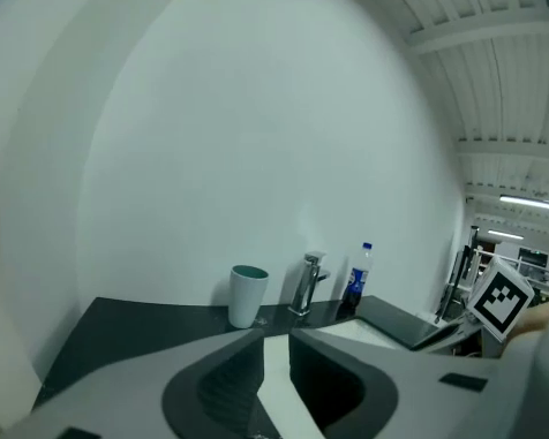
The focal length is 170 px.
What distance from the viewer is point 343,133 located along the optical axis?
1.859ft

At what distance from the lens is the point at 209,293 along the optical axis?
0.409m

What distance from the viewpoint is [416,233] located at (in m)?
0.893

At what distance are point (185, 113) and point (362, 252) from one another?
27.96 inches

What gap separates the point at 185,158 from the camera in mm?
356

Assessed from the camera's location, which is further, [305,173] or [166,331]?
[305,173]

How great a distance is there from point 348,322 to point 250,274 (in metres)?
0.385

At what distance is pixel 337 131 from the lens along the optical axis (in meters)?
0.552

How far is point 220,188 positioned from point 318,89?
455mm

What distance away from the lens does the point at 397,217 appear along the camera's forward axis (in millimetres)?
776

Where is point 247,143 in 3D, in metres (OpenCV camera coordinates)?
(-0.066, -0.189, 0.418)

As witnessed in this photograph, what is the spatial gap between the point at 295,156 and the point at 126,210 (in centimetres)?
43.9

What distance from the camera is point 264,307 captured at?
0.484 m

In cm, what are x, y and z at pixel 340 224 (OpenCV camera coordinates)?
(23.5, 1.3, 59.7)

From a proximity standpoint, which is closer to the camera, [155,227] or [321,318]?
[155,227]

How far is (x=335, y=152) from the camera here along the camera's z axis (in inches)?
21.84

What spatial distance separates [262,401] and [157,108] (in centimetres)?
59.3

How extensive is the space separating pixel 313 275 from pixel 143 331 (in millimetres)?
462

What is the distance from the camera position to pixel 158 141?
0.324 meters

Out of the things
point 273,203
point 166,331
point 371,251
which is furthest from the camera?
point 371,251

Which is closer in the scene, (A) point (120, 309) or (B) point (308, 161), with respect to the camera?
(A) point (120, 309)

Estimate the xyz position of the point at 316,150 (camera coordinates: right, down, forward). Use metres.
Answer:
(0.127, -0.214, 0.518)

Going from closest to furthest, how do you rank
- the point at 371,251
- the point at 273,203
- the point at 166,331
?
the point at 166,331 < the point at 273,203 < the point at 371,251
